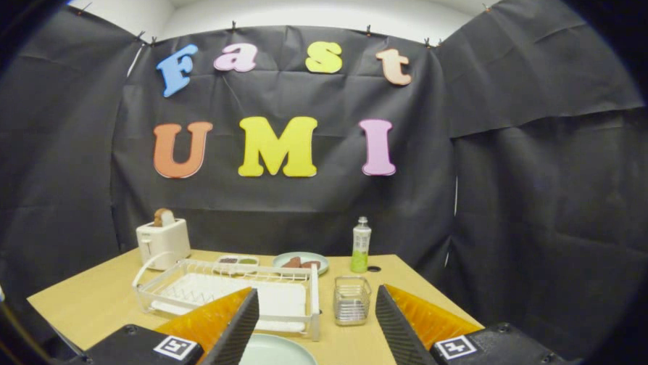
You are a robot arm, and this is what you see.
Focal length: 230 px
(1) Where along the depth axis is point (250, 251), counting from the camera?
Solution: About 97.5 centimetres.
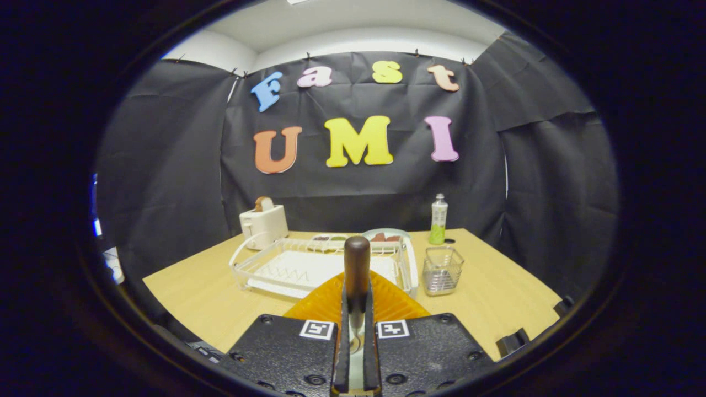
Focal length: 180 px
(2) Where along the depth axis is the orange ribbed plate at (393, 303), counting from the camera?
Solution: About 8.8 centimetres.
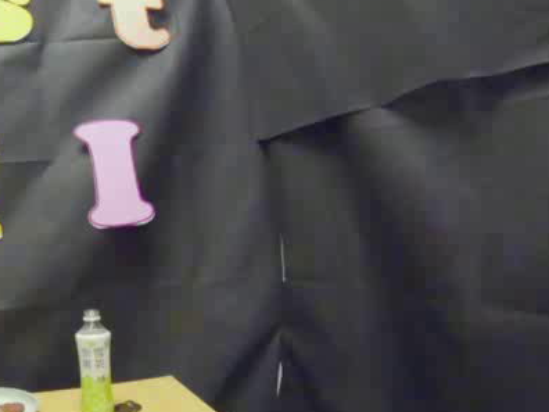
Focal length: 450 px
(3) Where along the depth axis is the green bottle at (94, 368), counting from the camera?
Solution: About 65.6 centimetres.
